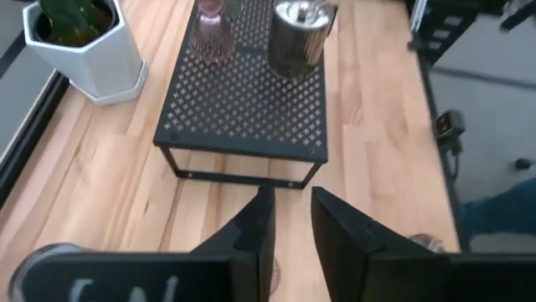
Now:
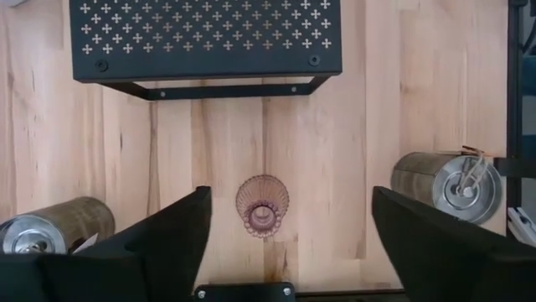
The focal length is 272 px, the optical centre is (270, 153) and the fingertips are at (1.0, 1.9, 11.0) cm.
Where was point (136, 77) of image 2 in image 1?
[193, 148]
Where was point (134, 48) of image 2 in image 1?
[197, 129]
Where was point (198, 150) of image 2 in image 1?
[208, 223]
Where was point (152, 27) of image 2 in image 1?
[210, 120]
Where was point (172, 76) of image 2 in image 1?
[215, 151]
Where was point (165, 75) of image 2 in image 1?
[213, 148]
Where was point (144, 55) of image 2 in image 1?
[202, 135]
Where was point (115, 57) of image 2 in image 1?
[183, 133]
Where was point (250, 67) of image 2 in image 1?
[269, 150]
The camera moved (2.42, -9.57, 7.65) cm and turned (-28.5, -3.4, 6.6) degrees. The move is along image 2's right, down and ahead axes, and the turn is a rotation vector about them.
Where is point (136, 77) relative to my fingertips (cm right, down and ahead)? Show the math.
Same point in image 1: (193, 148)
Lens distortion: small
Without the rotation = (193, 148) rotated by (28.5, 3.4, -6.6) degrees = (193, 10)
Shift in y = 10 - 77 = -67 px
Pixels from centre = 10 - 153 = -143 px
Depth = (focal length * move down - pixels from centre * move ahead) / shift = (272 * (-9.57) - (-143) * 7.65) / (-67) = (-2603.04 - (-1093.95)) / (-67) = -1509.09 / (-67) = 22.5 cm
Right of the camera = (x - centre x) * depth / focal length = (136 - 270) * 22.5 / 272 = -11.1 cm
Down from the camera = (y - centre y) * depth / focal length = (77 - 153) * 22.5 / 272 = -6.3 cm
Offset = (right, down, depth) - fingertips = (-11.1, -6.3, 22.5) - (1.0, 1.9, 11.0) = (-12.1, -8.2, 11.5) cm
If I closed now, would that point be between the fingertips? no
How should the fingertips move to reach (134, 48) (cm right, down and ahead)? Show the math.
Same point in image 1: (197, 129)
Lens distortion: small
Without the rotation = (197, 129) rotated by (28.5, 3.4, -6.6) degrees = (191, -15)
Shift in y = -15 - 48 = -63 px
Pixels from centre = -15 - 153 = -168 px
Depth = (focal length * move down - pixels from centre * move ahead) / shift = (272 * (-9.57) - (-168) * 7.65) / (-63) = (-2603.04 - (-1285.2)) / (-63) = -1317.84 / (-63) = 20.9 cm
Right of the camera = (x - centre x) * depth / focal length = (134 - 270) * 20.9 / 272 = -10.4 cm
Down from the camera = (y - centre y) * depth / focal length = (48 - 153) * 20.9 / 272 = -8.1 cm
Offset = (right, down, depth) - fingertips = (-10.4, -8.1, 20.9) - (1.0, 1.9, 11.0) = (-11.4, -10.0, 9.9) cm
If I closed now, would that point be between the fingertips? no
